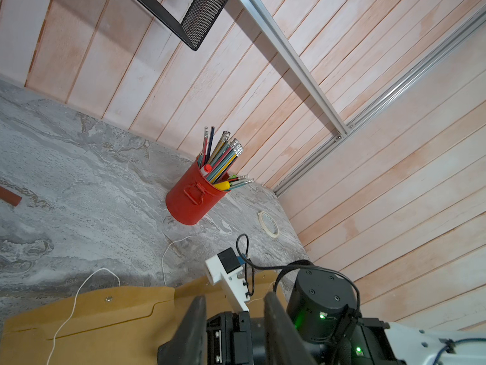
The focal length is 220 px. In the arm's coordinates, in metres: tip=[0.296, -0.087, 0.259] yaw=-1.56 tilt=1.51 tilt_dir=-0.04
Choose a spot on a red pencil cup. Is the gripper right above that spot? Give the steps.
Red pencil cup: pixel (194, 196)
Spot straight below the gripper: below the picture
Offset right in the picture: about 0.036 m
Offset up in the picture: about 0.291 m
Picture right, in the arm's axes = (cos(yaw), sin(yaw)) = (cos(-1.56), sin(-1.56)) = (0.011, -1.000)
Picture up, in the arm's axes = (-sin(yaw), cos(yaw)) = (1.000, 0.011)
Move = offset right * picture right + offset up * picture up = 0.036 * (0.011, -1.000) + 0.291 * (1.000, 0.011) = (0.291, -0.033) m
Goal = tip + move = (0.296, -0.087) + (0.291, -0.033) = (0.587, -0.120) m
Length of the move = sqrt(0.291^2 + (-0.033)^2) = 0.293 m
Lined up (within 0.02 m)? 0.293 >= 0.02, so no
